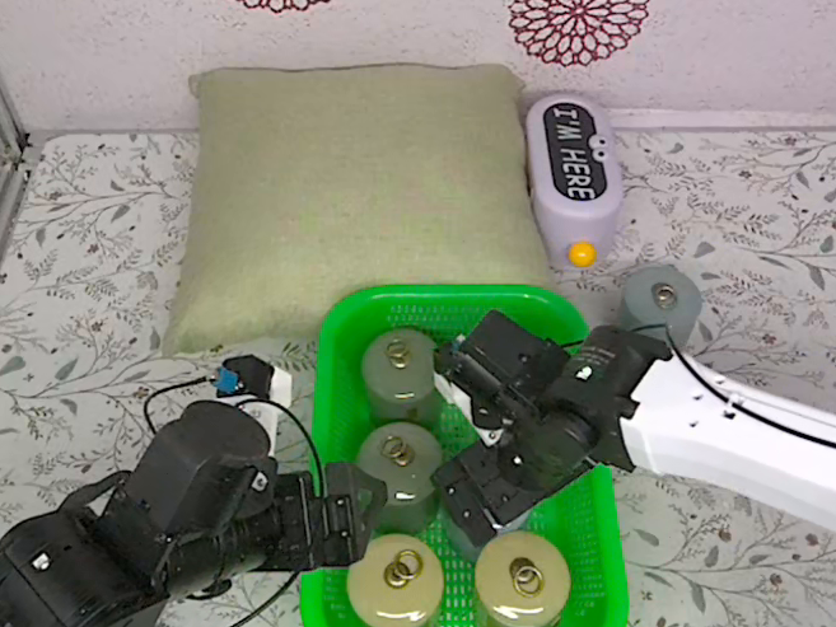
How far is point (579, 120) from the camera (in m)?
1.118
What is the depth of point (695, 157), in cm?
122.4
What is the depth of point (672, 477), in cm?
94.1
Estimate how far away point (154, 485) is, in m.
0.537
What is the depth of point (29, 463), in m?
0.953
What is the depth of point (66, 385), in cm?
101.3
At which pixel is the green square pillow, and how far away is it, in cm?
(401, 177), 101.9 cm
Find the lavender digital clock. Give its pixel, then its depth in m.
(574, 149), 1.081 m
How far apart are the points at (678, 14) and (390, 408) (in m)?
0.608
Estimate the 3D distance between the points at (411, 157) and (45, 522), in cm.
59.6
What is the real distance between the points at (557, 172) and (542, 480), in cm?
43.5
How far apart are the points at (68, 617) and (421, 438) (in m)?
0.427
